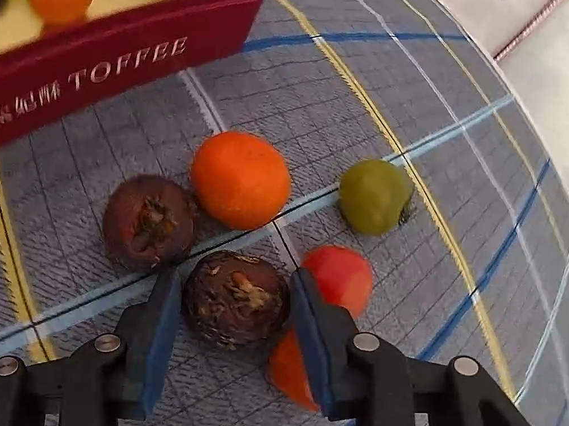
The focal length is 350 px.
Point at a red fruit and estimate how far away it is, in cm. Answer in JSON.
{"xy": [339, 280], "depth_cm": 12.4}
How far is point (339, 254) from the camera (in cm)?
13.3
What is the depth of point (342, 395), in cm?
6.3
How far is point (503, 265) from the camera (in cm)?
20.2
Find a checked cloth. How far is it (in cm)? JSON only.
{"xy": [350, 76], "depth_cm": 22.6}
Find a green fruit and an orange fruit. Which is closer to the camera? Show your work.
Green fruit: pixel (375, 196), depth: about 14.9 cm
Orange fruit: pixel (240, 179), depth: about 12.8 cm
Compare the depths: 12.8 < 14.9
Closer to the camera: orange fruit
